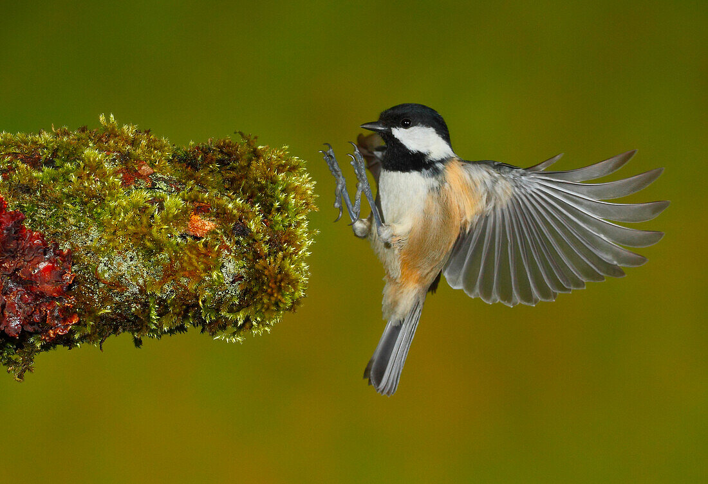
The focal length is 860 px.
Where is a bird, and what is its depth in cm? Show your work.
Location: (482, 225)
Edge pixels: (338, 219), (660, 233)
Span in pixels = sqrt((660 - 338)^2 + (233 - 219)^2) = 322 px
Real span ≈ 9.0 cm
Distance = focal length * real span / span in pixels = 860 * 9.0 / 322 = 24.0 cm
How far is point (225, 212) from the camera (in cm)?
19.1
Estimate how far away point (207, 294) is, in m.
0.190
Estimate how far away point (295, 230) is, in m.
0.198
